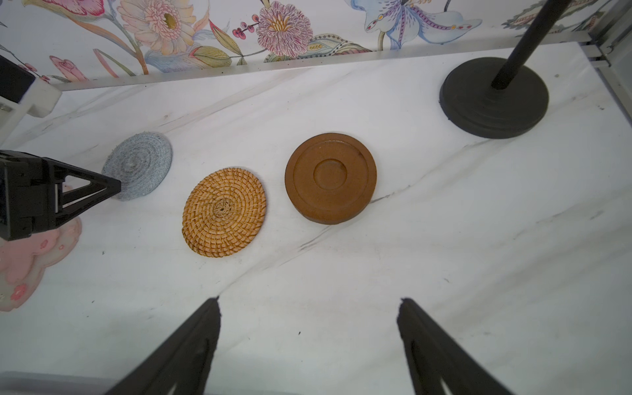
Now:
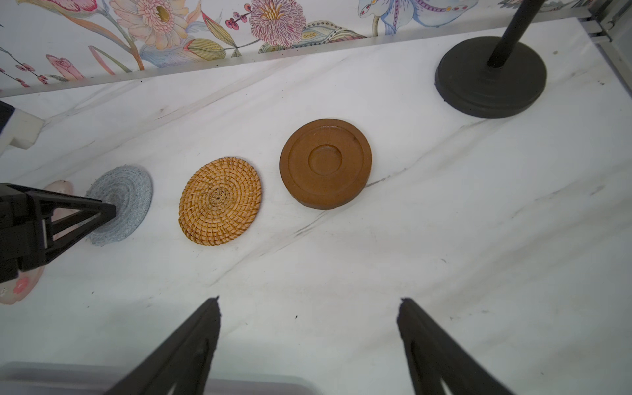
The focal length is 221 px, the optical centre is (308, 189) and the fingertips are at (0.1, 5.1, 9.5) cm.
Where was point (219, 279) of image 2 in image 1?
[222, 292]
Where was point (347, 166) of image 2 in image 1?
[352, 181]
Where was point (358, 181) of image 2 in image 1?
[363, 197]
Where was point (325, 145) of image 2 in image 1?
[330, 159]
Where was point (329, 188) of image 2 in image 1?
[333, 203]
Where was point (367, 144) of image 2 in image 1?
[372, 160]
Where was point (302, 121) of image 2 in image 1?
[307, 134]
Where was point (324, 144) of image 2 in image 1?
[329, 158]
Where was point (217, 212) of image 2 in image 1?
[221, 223]
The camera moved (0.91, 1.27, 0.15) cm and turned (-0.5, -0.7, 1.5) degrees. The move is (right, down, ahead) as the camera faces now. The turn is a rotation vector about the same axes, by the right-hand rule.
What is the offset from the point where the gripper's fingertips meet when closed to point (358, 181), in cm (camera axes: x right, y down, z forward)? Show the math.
Same point in image 1: (363, 197)
Lens distortion: small, but non-square pixels can throw off triangulation
Estimated depth ≈ 24.4 cm
Right of the camera = (x - centre x) · depth / focal length = (358 - 308) · 24.4 / 221 = 5.5 cm
Down from the camera = (y - centre y) · depth / focal length = (181 - 189) · 24.4 / 221 = -0.9 cm
From the fingertips = (right, down, depth) - fingertips = (5.5, -0.9, 24.4) - (0.1, 5.1, 9.5) = (5.4, -6.0, 14.9) cm
Would closing now pinch that exact spot? no
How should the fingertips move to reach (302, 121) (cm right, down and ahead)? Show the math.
Same point in image 1: (307, 134)
Lens distortion: small, but non-square pixels can throw off triangulation
Estimated depth ≈ 30.1 cm
Right of the camera ≈ -0.9 cm
Down from the camera ≈ -8.6 cm
From the fingertips = (right, down, depth) - fingertips = (-0.9, -8.6, 30.1) - (0.1, 5.1, 9.5) = (-1.0, -13.7, 20.6) cm
Would closing now pinch that exact spot? no
